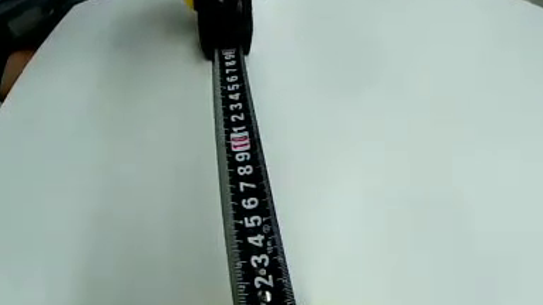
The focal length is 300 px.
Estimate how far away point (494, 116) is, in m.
0.204
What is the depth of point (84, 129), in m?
0.195
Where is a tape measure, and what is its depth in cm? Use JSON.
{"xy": [258, 263], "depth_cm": 12.5}
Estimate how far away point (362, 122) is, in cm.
19.4
